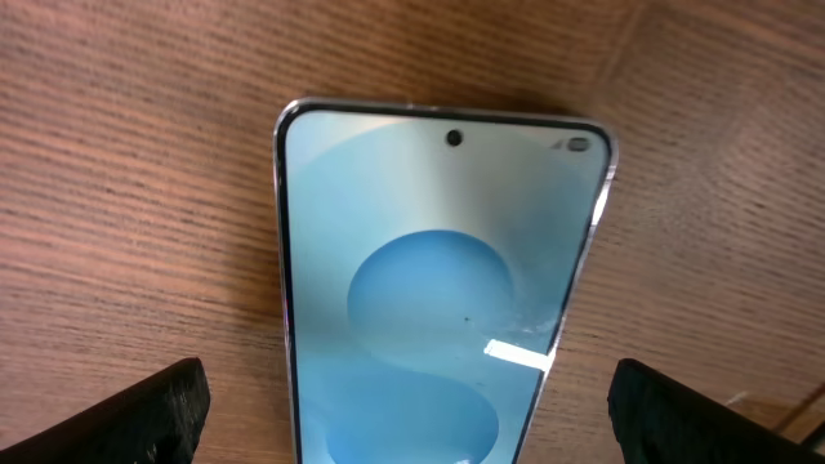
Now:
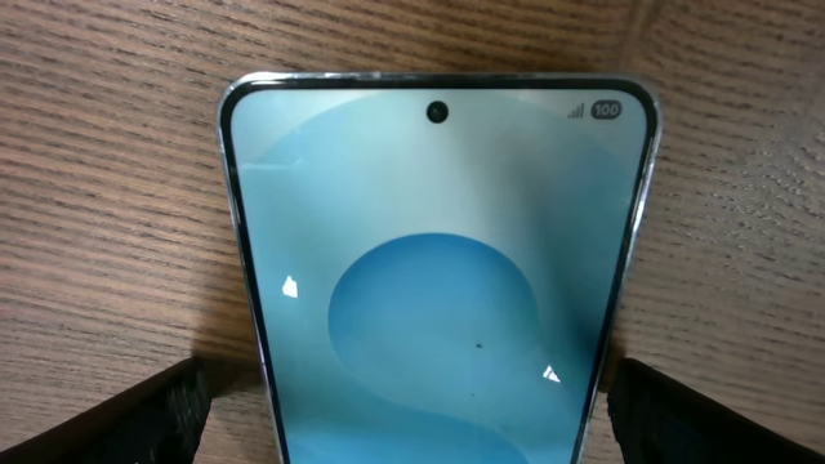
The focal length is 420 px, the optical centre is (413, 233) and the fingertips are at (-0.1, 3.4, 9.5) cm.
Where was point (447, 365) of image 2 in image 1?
[438, 334]
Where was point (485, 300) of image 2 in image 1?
[473, 283]
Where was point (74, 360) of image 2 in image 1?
[103, 329]
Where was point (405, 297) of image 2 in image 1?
[411, 279]
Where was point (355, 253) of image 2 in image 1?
[375, 244]
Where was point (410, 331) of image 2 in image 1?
[412, 307]
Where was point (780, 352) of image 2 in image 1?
[684, 326]
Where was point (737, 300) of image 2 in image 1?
[658, 287]
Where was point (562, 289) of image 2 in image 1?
[532, 277]
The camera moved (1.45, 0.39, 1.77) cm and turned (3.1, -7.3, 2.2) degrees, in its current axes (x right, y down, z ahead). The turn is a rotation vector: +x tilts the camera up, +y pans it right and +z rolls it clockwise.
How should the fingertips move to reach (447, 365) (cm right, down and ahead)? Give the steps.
In image 1: (438, 334)
Lens distortion: small
Without the rotation = (438, 334) rotated by (-3.1, 7.3, -2.2) degrees = (498, 358)
Disparity in x = 498 - 447 = 51 px
Pixels from centre = 498 - 413 = 85 px
Depth = (focal length * move right - pixels from centre * move ahead) / disparity = (420 * 1.45 - 85 * 1.77) / 51 = (609 - 150.45) / 51 = 458.55 / 51 = 9.0 cm
Right of the camera = (x - centre x) * depth / focal length = (447 - 413) * 9.0 / 420 = 0.7 cm
Down from the camera = (y - centre y) * depth / focal length = (365 - 233) * 9.0 / 420 = 2.8 cm
From the fingertips = (right, down, depth) - fingertips = (0.7, 2.8, 9.0) - (-0.1, 3.4, 9.5) = (0.8, -0.6, -0.5) cm
Is that point where the fingertips would close? yes
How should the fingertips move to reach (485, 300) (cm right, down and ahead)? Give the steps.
In image 1: (473, 283)
Lens distortion: small
Without the rotation = (473, 283) rotated by (-3.1, 7.3, -2.2) degrees = (532, 304)
Disparity in x = 532 - 485 = 47 px
Pixels from centre = 532 - 413 = 119 px
Depth = (focal length * move right - pixels from centre * move ahead) / disparity = (420 * 1.45 - 119 * 1.77) / 47 = (609 - 210.63) / 47 = 398.37 / 47 = 8.5 cm
Right of the camera = (x - centre x) * depth / focal length = (485 - 413) * 8.5 / 420 = 1.5 cm
Down from the camera = (y - centre y) * depth / focal length = (300 - 233) * 8.5 / 420 = 1.4 cm
From the fingertips = (right, down, depth) - fingertips = (1.5, 1.4, 8.5) - (-0.1, 3.4, 9.5) = (1.6, -2.0, -1.0) cm
Is that point where the fingertips would close? no
